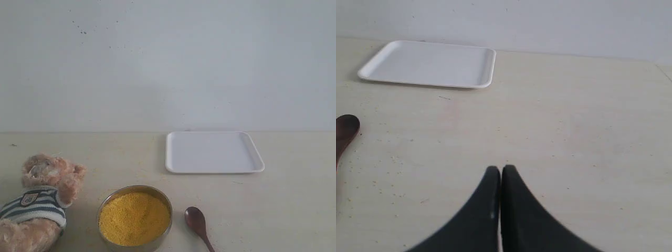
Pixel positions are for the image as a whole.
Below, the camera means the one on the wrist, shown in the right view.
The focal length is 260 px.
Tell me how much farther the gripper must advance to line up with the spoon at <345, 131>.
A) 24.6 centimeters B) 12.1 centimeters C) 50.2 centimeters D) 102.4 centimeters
A
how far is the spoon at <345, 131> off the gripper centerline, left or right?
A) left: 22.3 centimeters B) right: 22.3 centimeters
A
